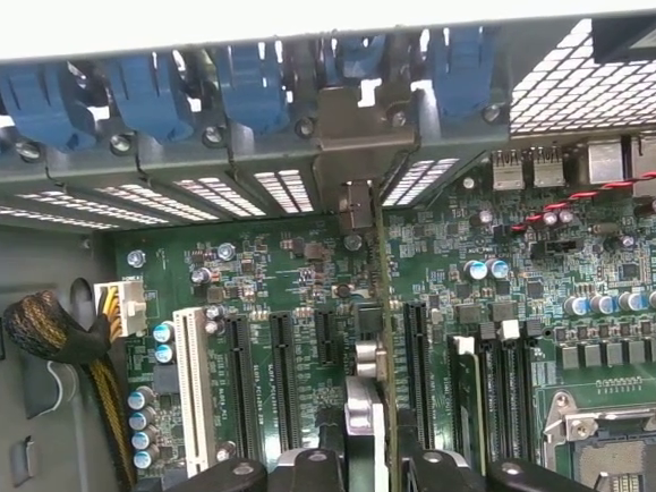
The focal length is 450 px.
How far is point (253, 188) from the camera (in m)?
0.13
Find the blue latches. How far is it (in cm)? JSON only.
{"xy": [247, 84], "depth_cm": 8.3}
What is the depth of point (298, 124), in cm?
9.7
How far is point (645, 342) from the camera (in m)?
0.21
